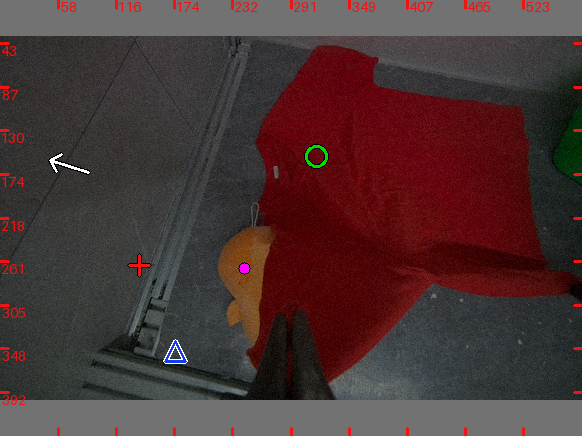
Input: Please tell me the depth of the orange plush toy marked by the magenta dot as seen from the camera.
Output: approx. 29.7 centimeters
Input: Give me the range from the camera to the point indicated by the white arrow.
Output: approx. 22.4 centimeters
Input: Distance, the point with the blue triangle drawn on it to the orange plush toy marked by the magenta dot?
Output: approx. 20.1 centimeters
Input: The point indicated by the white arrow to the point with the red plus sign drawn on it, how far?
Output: approx. 21.9 centimeters
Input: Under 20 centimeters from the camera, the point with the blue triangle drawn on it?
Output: no
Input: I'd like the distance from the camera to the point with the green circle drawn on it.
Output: approx. 44.1 centimeters
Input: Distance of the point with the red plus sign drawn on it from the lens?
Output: approx. 38.4 centimeters
